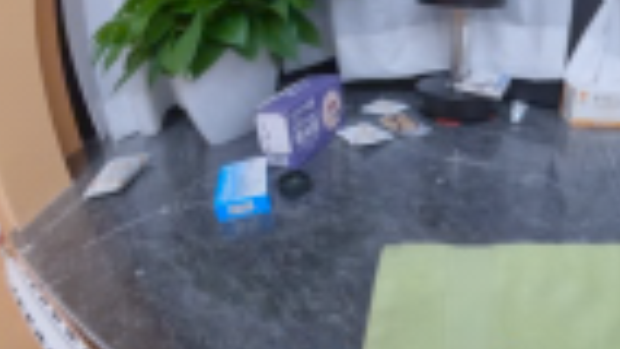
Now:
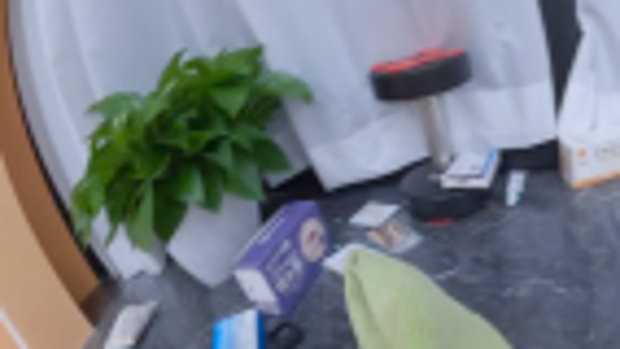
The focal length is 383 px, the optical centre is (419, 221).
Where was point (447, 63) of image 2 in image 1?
out of view
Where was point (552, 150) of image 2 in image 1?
[556, 89]
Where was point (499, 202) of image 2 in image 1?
[504, 119]
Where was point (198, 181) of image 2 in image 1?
[244, 27]
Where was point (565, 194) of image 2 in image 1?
[561, 127]
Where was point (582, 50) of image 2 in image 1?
[600, 14]
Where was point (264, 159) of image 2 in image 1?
[301, 30]
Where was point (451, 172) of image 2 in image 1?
[468, 81]
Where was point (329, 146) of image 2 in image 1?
[358, 38]
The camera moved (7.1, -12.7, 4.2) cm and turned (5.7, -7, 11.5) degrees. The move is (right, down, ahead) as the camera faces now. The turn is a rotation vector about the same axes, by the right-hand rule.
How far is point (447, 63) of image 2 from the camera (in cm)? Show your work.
Match in image 1: out of view, so can't triangulate
Estimated depth ~ 52.8 cm
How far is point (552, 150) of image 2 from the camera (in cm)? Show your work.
Match in image 1: (556, 89)
Lens distortion: too large to triangulate
Estimated depth ~ 66.2 cm
